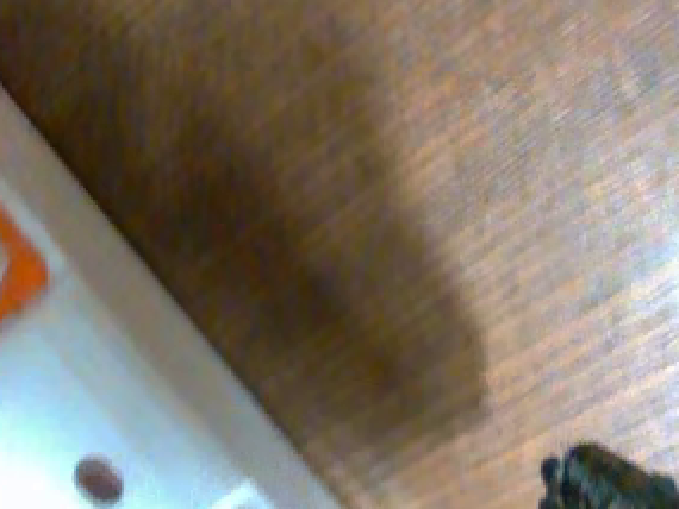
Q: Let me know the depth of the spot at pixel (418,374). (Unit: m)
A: Approx. 0.114 m.
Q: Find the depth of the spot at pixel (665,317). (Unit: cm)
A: Approx. 11.2 cm.
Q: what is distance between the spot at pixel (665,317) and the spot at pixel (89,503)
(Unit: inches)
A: Approx. 3.1 in.
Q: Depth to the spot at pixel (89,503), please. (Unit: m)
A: Approx. 0.098 m.
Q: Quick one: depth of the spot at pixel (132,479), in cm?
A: Approx. 9.9 cm.
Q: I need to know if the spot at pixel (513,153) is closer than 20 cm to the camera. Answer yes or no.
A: Yes.
